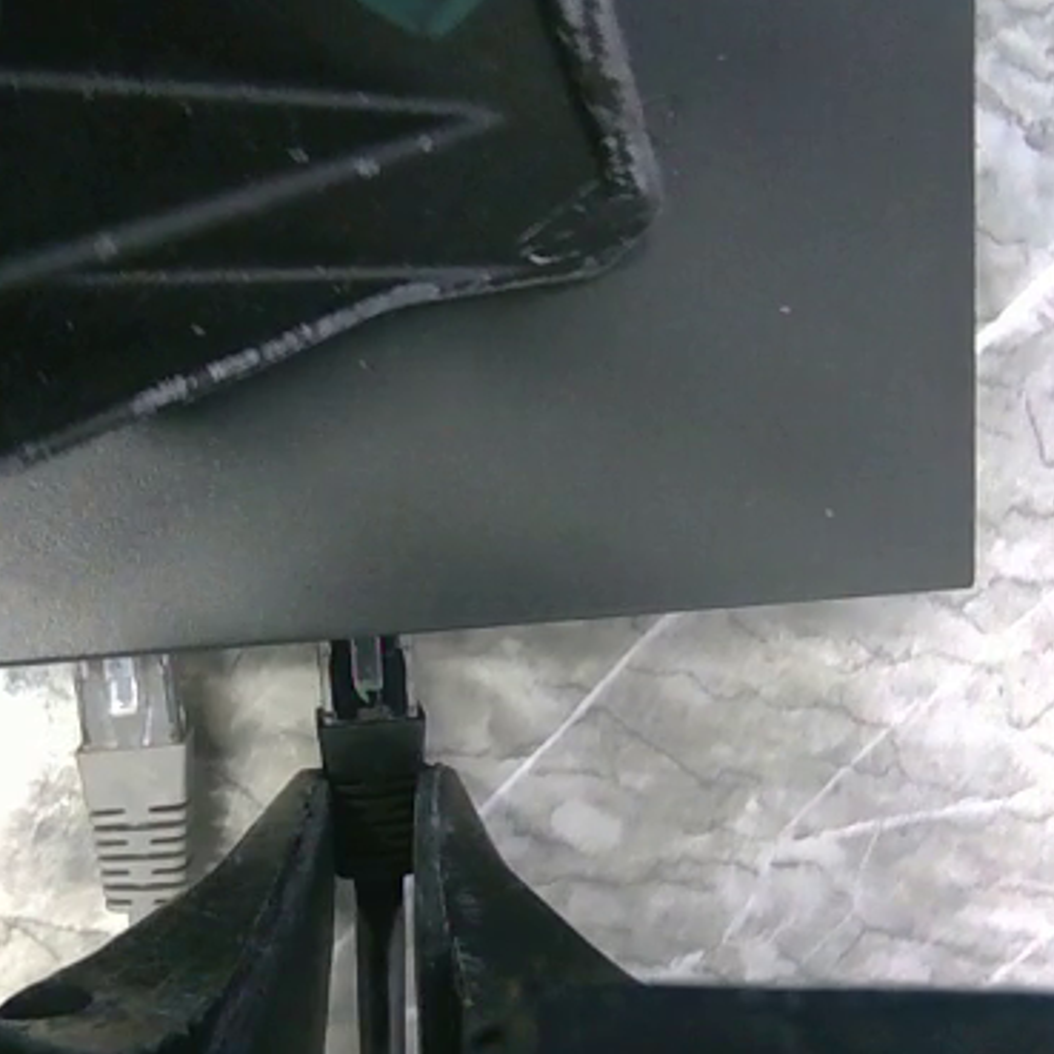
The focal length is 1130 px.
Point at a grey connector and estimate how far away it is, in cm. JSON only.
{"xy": [135, 738], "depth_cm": 14.4}
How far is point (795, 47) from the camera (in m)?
0.120
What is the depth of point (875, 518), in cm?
12.9
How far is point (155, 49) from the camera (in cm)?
6.9
